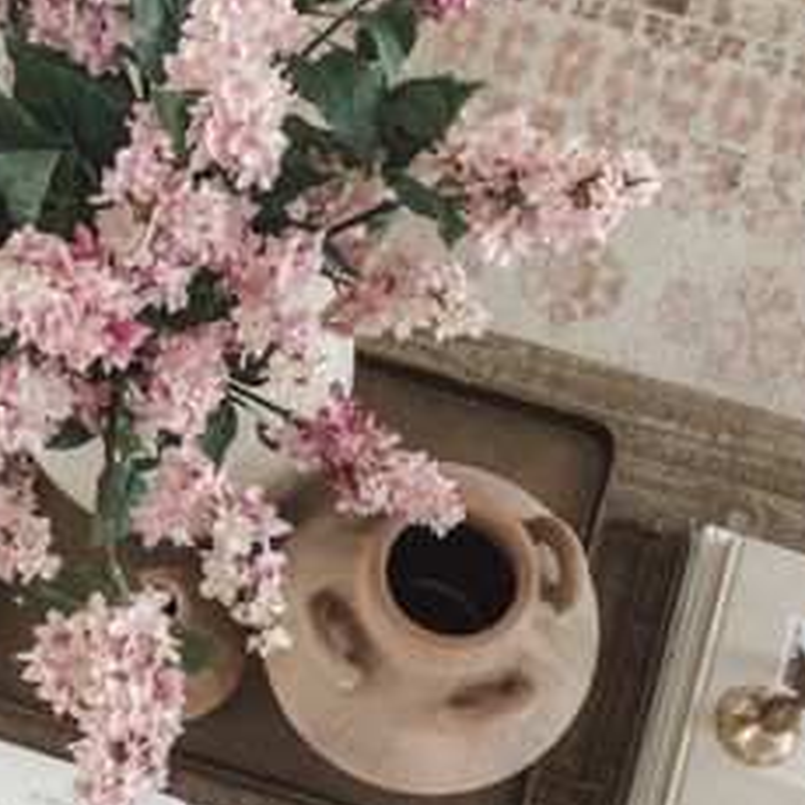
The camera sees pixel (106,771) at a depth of 1.1 m.
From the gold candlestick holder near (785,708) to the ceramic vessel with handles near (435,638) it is 0.3 m.
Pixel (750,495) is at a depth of 1.7 m.
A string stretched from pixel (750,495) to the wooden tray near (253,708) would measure 0.4 m.
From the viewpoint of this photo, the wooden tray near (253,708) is 1.6 m away.
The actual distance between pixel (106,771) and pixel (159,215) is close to 0.3 m.
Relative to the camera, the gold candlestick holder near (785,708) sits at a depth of 1.5 m.
